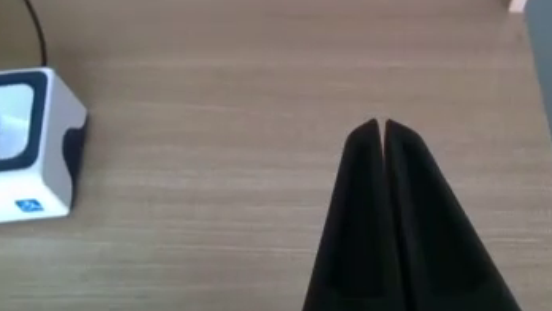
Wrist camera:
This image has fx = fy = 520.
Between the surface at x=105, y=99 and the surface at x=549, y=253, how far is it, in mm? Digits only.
427

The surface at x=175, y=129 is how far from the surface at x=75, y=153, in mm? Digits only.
87

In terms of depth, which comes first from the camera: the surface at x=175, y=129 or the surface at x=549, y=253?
surface at x=549, y=253

